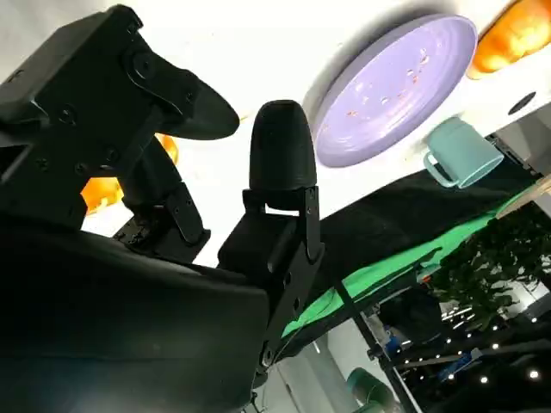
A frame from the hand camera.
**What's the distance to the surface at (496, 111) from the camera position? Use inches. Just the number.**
23.9

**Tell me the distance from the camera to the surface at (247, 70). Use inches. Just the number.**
10.0

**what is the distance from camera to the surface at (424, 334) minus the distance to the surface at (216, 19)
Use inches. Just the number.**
102.0

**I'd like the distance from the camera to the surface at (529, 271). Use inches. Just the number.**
128.0

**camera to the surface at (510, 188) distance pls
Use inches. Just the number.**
38.4

